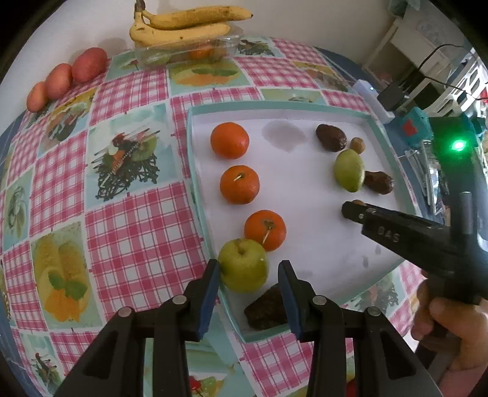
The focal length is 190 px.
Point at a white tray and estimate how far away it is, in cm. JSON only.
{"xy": [328, 251], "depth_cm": 18.4}
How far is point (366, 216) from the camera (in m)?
0.11
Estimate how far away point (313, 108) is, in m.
0.21
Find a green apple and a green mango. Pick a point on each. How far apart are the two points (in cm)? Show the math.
Green apple: at (244, 270), depth ≈ 11.8 cm
Green mango: at (349, 173), depth ≈ 18.2 cm
Offset across the image ≈ 14.2 cm
Depth offset = 18.2 - 11.8 = 6.4 cm
Total distance = sqrt(offset across the image^2 + depth offset^2) = sqrt(14.2^2 + 6.4^2) = 15.6 cm
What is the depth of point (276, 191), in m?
0.19
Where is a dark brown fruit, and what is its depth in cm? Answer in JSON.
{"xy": [331, 137], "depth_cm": 20.0}
